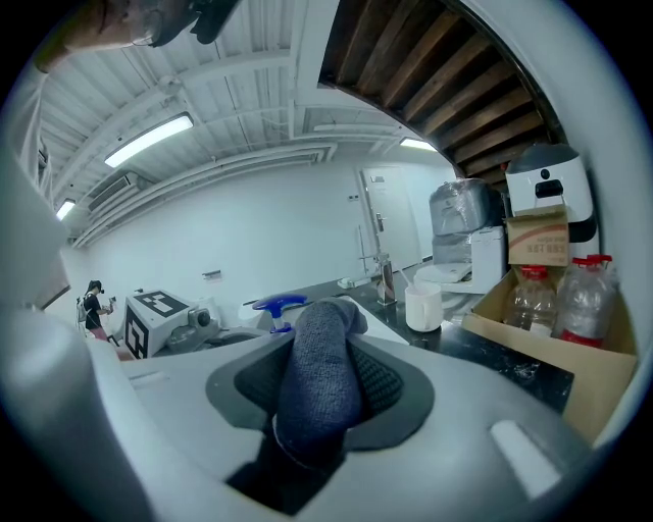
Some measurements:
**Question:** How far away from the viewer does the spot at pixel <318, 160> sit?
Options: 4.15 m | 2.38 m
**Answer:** 2.38 m

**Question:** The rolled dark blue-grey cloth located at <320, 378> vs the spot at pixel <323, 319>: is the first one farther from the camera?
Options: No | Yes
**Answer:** No

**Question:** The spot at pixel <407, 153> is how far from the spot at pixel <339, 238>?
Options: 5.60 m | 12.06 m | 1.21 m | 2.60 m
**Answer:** 2.60 m

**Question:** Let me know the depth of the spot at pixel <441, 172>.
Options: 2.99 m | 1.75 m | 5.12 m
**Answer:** 2.99 m

